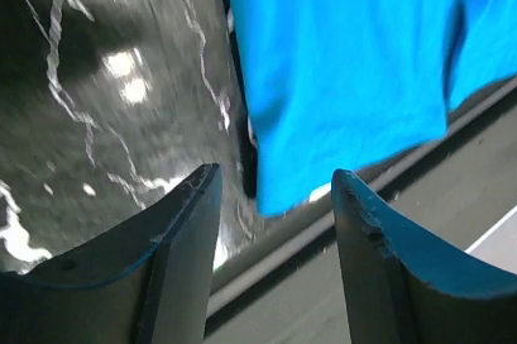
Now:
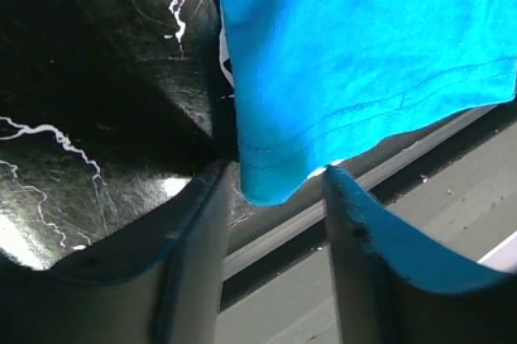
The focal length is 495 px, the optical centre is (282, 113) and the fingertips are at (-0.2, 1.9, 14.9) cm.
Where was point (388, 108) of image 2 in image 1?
[354, 151]
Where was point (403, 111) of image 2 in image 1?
[365, 152]
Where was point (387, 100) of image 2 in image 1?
[352, 146]
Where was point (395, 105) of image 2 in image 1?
[358, 149]
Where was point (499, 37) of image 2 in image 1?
[427, 95]
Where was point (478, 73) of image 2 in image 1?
[416, 120]
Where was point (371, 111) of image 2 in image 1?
[343, 154]
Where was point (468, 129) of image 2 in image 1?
[428, 156]
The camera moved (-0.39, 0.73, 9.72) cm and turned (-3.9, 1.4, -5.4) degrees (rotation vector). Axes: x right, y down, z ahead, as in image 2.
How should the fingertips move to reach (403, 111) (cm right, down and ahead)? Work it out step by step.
In image 1: (365, 152)
Lens distortion: small
With the camera's turn undone = (365, 152) rotated by (3.9, -1.4, 5.4) degrees = (350, 125)
Parallax in x = 350 - 403 = -53 px
Pixels from centre = 350 - 282 = 68 px
Depth = (focal length * move right - pixels from centre * move ahead) / parallax = (495 * (-0.39) - 68 * 9.72) / (-53) = (-193.05 - 660.96) / (-53) = -854.01 / (-53) = 16.1 cm
Right of the camera = (x - centre x) * depth / focal length = (403 - 282) * 16.1 / 495 = 3.9 cm
Down from the camera = (y - centre y) * depth / focal length = (111 - 113) * 16.1 / 495 = -0.1 cm
Offset = (right, down, depth) - fingertips = (3.9, -0.1, 16.1) - (-0.2, 1.9, 14.9) = (4.1, -2.0, 1.2) cm
Between the fingers? no
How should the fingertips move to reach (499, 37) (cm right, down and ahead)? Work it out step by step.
In image 1: (427, 95)
Lens distortion: small
With the camera's turn undone = (427, 95) rotated by (3.9, -1.4, 5.4) degrees = (417, 75)
Parallax in x = 417 - 499 = -82 px
Pixels from centre = 417 - 282 = 135 px
Depth = (focal length * move right - pixels from centre * move ahead) / parallax = (495 * (-0.39) - 135 * 9.72) / (-82) = (-193.05 - 1312.2) / (-82) = -1505.25 / (-82) = 18.4 cm
Right of the camera = (x - centre x) * depth / focal length = (499 - 282) * 18.4 / 495 = 8.1 cm
Down from the camera = (y - centre y) * depth / focal length = (37 - 113) * 18.4 / 495 = -2.8 cm
Offset = (right, down, depth) - fingertips = (8.1, -2.8, 18.4) - (-0.2, 1.9, 14.9) = (8.3, -4.7, 3.5) cm
Between the fingers? no
